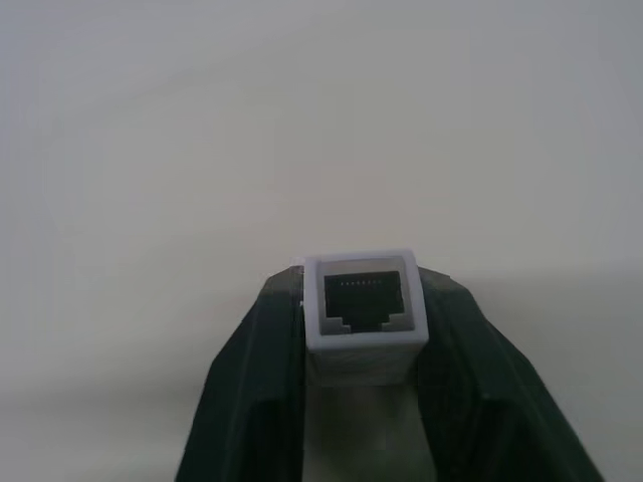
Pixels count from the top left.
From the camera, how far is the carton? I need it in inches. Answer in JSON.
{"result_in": null}

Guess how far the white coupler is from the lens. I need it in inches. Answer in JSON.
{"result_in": 3}

